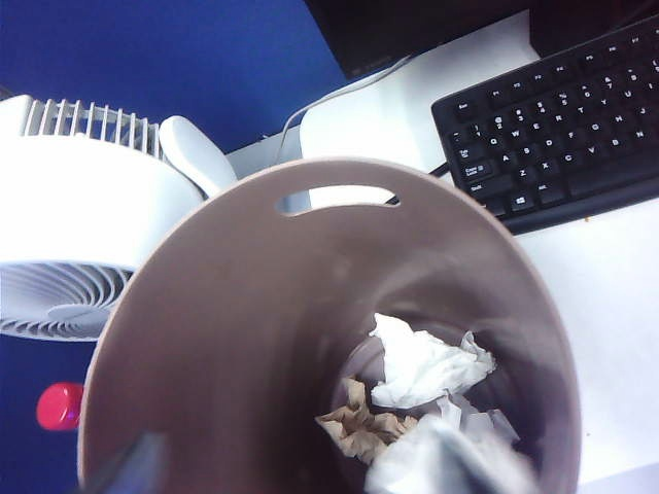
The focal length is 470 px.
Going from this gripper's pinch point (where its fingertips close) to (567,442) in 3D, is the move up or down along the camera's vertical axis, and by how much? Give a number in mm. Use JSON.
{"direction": "down", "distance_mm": 27}

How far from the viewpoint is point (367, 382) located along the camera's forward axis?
0.407m

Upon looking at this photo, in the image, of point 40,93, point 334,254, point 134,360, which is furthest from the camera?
point 40,93

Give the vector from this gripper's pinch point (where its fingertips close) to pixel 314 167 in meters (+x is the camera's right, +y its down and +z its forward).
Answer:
(-0.002, -0.075, 0.119)

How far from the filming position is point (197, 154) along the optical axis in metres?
0.405

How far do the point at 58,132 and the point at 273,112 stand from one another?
0.289 m

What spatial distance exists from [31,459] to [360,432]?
12.05 inches

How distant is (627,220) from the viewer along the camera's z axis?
15.35 inches

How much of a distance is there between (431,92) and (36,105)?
1.204 feet

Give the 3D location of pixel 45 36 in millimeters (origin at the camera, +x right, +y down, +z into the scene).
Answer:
(-285, -206, 455)

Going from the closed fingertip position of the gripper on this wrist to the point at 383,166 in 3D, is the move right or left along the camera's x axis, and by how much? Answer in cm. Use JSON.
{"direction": "right", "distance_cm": 2.8}

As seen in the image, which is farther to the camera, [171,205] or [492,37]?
[492,37]

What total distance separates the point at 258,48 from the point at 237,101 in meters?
0.086

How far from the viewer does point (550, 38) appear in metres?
0.457

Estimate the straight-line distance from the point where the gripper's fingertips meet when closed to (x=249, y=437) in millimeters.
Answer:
241

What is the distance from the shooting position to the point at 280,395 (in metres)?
0.353

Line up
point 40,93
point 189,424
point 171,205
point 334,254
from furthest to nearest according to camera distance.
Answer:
point 40,93 > point 171,205 > point 334,254 > point 189,424

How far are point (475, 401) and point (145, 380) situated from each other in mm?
245

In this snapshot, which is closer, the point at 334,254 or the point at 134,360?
the point at 134,360

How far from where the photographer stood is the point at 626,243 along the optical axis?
15.16 inches

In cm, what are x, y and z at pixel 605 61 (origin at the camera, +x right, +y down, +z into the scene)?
(23.2, -16.2, 40.7)

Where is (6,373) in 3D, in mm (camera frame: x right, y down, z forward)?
(-305, 115, 431)

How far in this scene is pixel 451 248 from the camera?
23.9 cm

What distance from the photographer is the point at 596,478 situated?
1.118ft

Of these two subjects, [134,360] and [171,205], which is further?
[171,205]

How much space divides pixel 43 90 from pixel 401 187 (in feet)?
1.613

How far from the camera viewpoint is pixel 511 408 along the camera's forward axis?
342 mm
